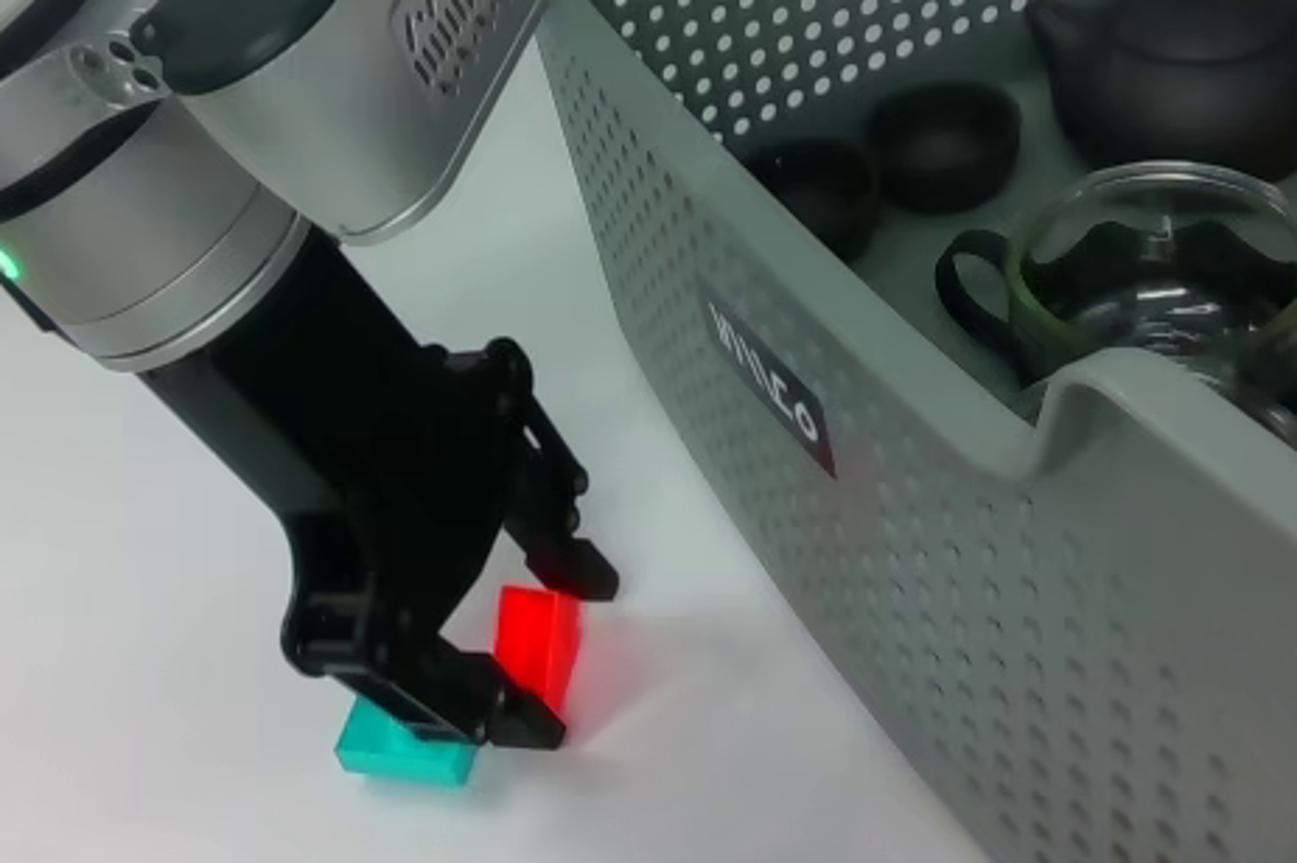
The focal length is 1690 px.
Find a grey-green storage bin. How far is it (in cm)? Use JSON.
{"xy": [1127, 626], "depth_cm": 24.4}
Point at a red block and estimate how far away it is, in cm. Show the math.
Location: (536, 620)
Edge pixels: (528, 688), (544, 591)
Span in pixels = √((544 − 528)² + (688 − 591)²) = 98 px
Real span ≈ 2.3 cm
Distance = focal length × real span / span in pixels = 1690 × 2.3 / 98 = 39.7 cm
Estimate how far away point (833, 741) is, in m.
0.391
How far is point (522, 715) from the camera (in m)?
0.380
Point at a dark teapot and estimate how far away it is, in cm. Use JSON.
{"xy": [1203, 60], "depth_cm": 48.5}
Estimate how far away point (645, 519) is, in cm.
45.6
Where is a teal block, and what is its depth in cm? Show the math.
Location: (379, 746)
Edge pixels: (342, 729), (463, 781)
Span in pixels = √((463 − 342)² + (781 − 729)²) = 132 px
Real span ≈ 3.2 cm
Distance = focal length × real span / span in pixels = 1690 × 3.2 / 132 = 41.0 cm
